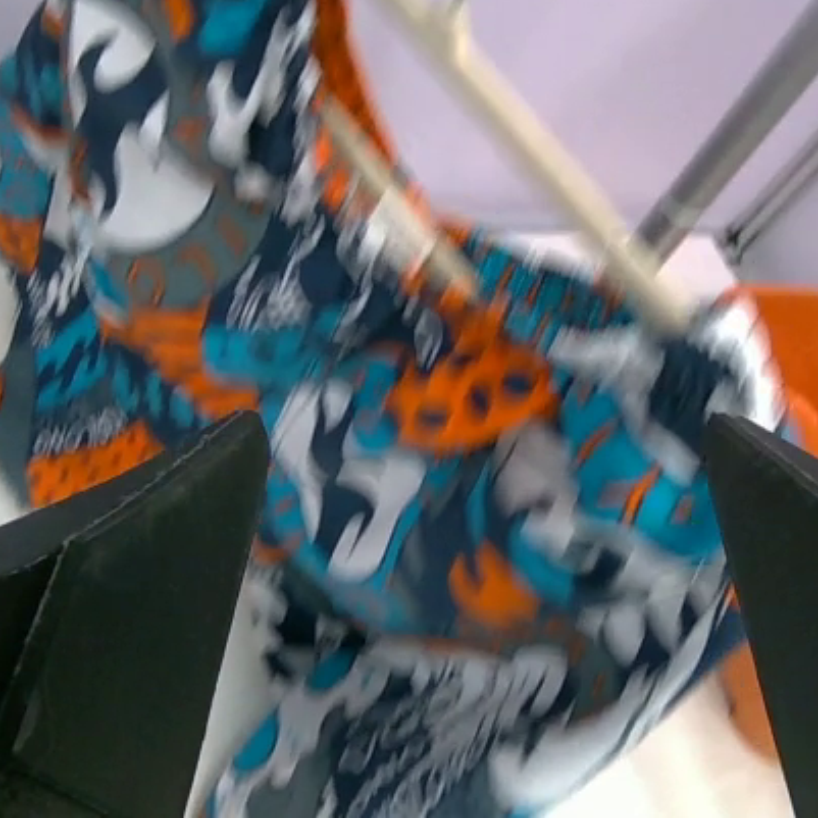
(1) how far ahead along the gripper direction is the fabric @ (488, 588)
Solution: 3.1 centimeters
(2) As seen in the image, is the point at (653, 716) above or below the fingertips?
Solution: below
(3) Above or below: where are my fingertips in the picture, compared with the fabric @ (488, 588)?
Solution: above
